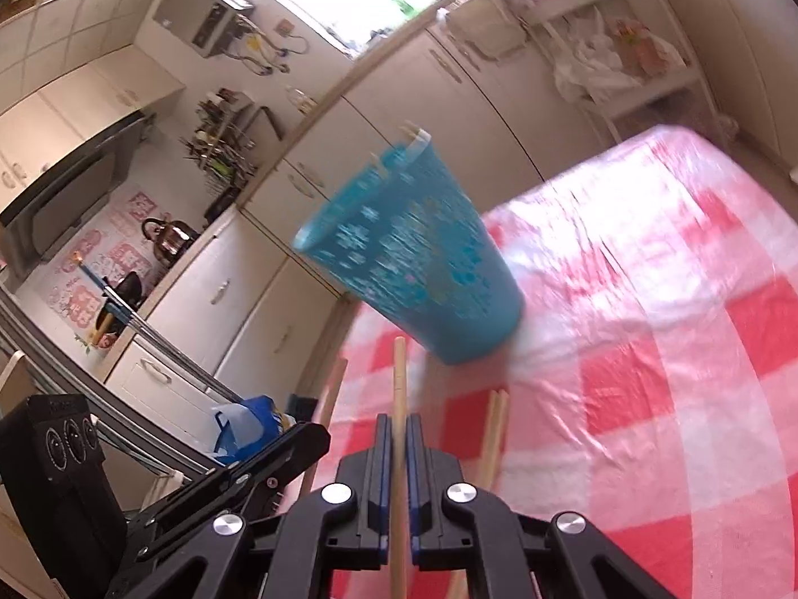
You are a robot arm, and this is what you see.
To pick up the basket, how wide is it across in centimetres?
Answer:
10.2 cm.
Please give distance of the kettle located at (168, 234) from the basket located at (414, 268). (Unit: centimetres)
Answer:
169.1 cm.
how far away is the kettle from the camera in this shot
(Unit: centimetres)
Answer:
137.6 cm.
